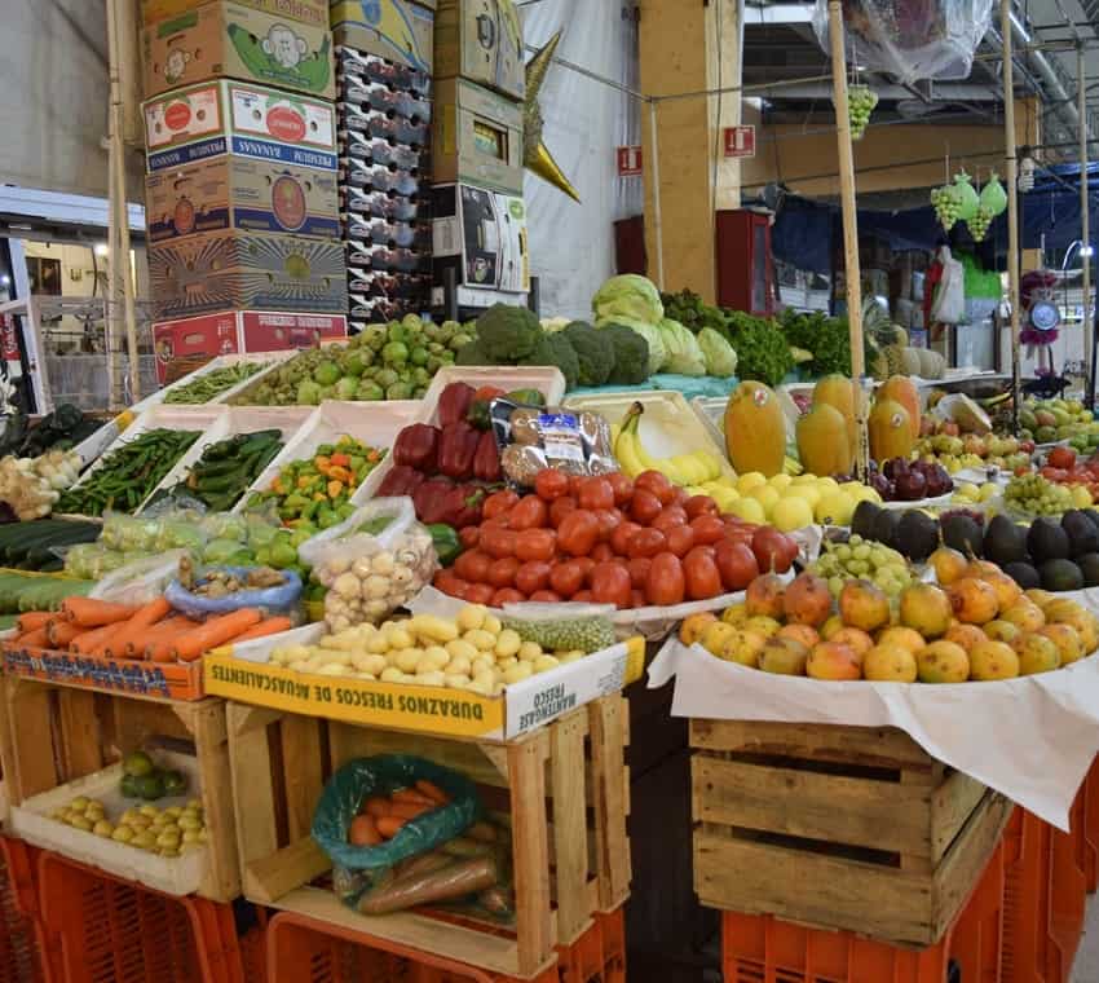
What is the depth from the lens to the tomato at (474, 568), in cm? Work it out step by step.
Edge pixels: (453, 566), (490, 566)
Physical span across the view ≈ 10.4 cm
Span in pixels = 490 − 453 = 37 px
Focal length ≈ 1010 px
Depth = focal length × physical span ÷ span in pixels = 1010 × 10.4 ÷ 37 = 283.9 cm
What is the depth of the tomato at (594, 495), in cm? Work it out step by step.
Edge pixels: (578, 493), (614, 493)
Physical span across the view ≈ 10.0 cm
Span in pixels = 614 − 578 = 36 px
Depth = focal length × physical span ÷ span in pixels = 1010 × 10.0 ÷ 36 = 280.6 cm
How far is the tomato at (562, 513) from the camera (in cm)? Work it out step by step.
Edge pixels: (575, 499), (549, 525)
Physical span across the view ≈ 10.6 cm
Span in pixels = √((575 − 549)² + (525 − 499)²) = 37 px
Depth = focal length × physical span ÷ span in pixels = 1010 × 10.6 ÷ 37 = 289.4 cm
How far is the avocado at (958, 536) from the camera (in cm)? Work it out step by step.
Edge pixels: (964, 511), (964, 554)
Physical span across the view ≈ 12.3 cm
Span in pixels = 554 − 511 = 43 px
Depth = focal length × physical span ÷ span in pixels = 1010 × 12.3 ÷ 43 = 288.9 cm
